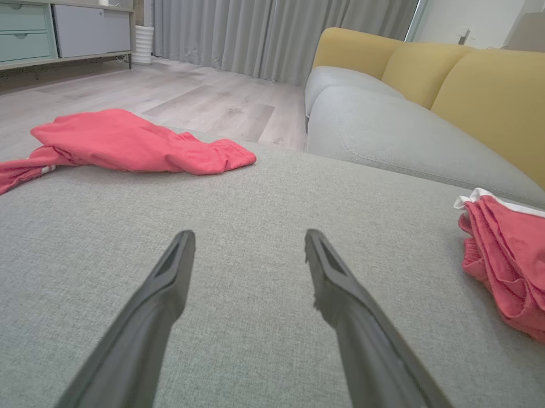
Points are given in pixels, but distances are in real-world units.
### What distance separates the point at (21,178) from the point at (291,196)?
The distance is about 30.9 cm.

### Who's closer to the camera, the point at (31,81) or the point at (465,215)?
The point at (465,215) is in front.

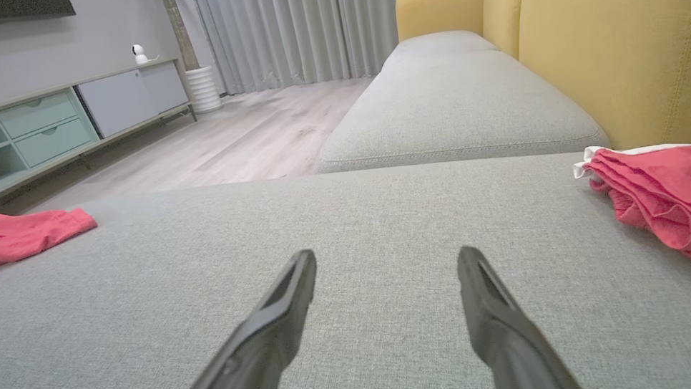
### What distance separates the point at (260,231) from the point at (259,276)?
The distance is about 7.7 cm.

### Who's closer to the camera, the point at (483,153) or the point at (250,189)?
The point at (250,189) is in front.

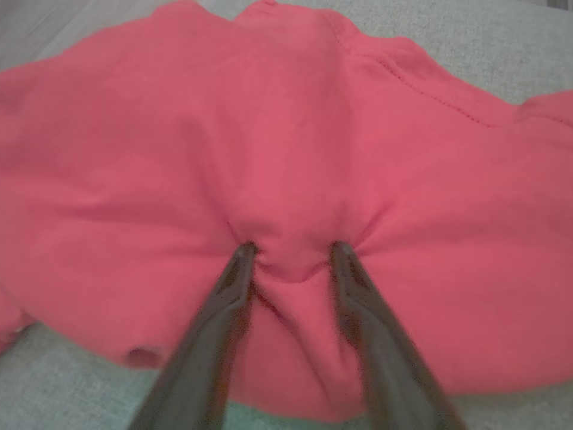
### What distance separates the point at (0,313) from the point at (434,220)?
The distance is about 17.2 cm.

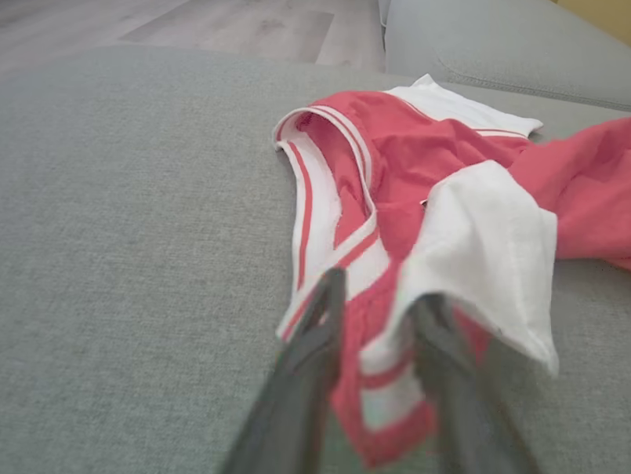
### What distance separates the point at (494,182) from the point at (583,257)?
The distance is about 6.7 cm.

